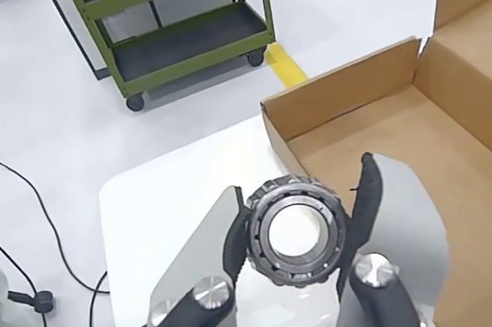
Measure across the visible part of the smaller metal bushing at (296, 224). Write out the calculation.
Real span ≈ 3.3 cm
Edge pixels: (295, 176), (298, 285)
Span in pixels = √((298 - 295)² + (285 - 176)²) = 109 px
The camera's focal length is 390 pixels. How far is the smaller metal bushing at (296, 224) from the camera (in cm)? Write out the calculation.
Distance from the camera = focal length · real span / span in pixels = 390 · 3.3 / 109 = 11.8 cm
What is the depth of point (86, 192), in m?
1.325
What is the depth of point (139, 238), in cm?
42.9
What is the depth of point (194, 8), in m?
1.667
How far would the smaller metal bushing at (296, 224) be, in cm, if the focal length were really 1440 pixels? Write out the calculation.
Distance from the camera = focal length · real span / span in pixels = 1440 · 3.3 / 109 = 43.6 cm
